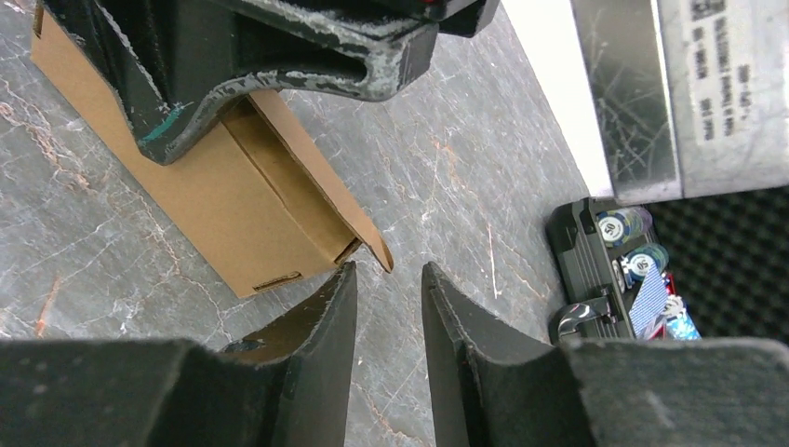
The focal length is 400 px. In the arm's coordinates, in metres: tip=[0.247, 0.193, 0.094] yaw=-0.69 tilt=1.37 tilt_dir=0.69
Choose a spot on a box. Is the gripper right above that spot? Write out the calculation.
Box: pixel (253, 196)
Going straight down, the gripper lands at: (275, 306)
Error right in the picture ≈ -0.049 m
Error up in the picture ≈ 0.020 m
Picture right, in the arm's axes = (cos(yaw), sin(yaw)) = (cos(-0.69), sin(-0.69)) = (0.771, -0.637)
Picture up, in the arm's axes = (-sin(yaw), cos(yaw)) = (0.637, 0.771)
Move = error right × picture right + error up × picture up = -0.049 × (0.771, -0.637) + 0.020 × (0.637, 0.771) = (-0.025, 0.047) m
New position = tip + move = (0.247, 0.193) + (-0.025, 0.047) = (0.222, 0.240) m
Distance to move = √((-0.025)² + 0.047²) = 0.053 m
Lined up (within 0.02 m)? 0.053 ≥ 0.02, so no
